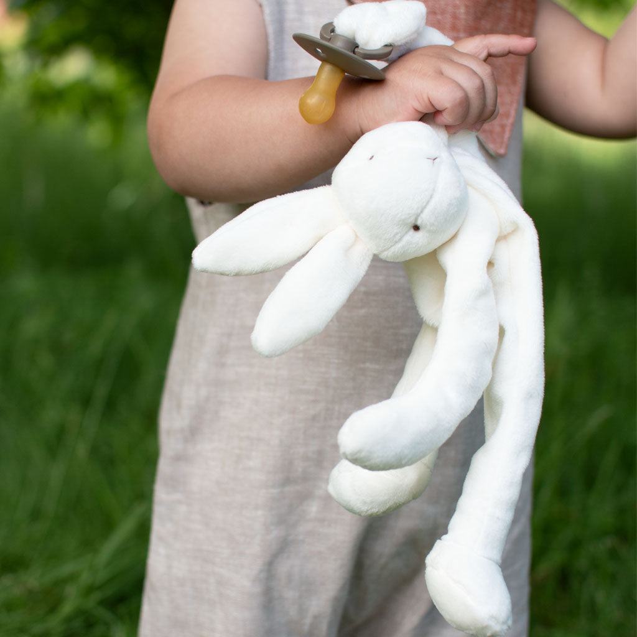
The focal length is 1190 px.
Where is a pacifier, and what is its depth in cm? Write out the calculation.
Position in the image: (335, 69)
Edges: (303, 117), (354, 40)
Span in pixels = √((354 − 303)² + (117 − 40)²) = 92 px
Physical span ≈ 4.7 cm
Depth = focal length × physical span / span in pixels = 1190 × 4.7 / 92 = 60.8 cm
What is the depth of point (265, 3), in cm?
76.1
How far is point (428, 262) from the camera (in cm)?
62.1
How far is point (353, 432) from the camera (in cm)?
53.0
